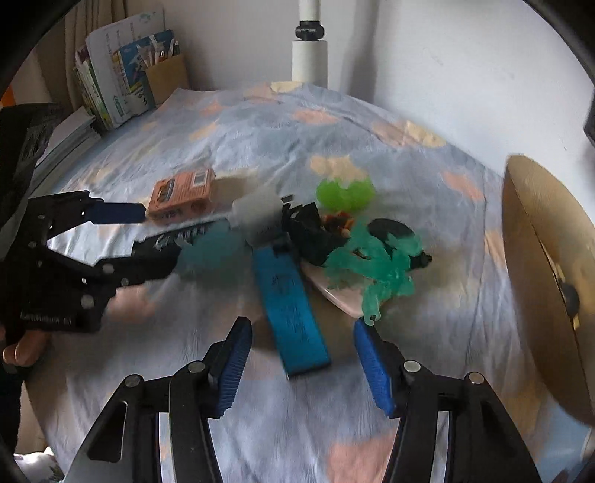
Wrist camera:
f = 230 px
depth of the surface at (408, 215)
(A) 8.8 centimetres
(B) 16.7 centimetres
(C) 4.6 centimetres
(D) 31.8 centimetres
-> (B)
how far away is the surface at (186, 210) from the camera in this shot
(A) 27.6 centimetres
(B) 15.9 centimetres
-> (B)
Figure out the depth difference between the surface at (211, 76) and the closer surface at (245, 353)
(A) 25.7 centimetres
(B) 17.0 centimetres
-> (A)
Between the surface at (282, 244) and the surface at (356, 389), which is nearer the lens?
(A) the surface at (356, 389)
(B) the surface at (282, 244)
-> (A)
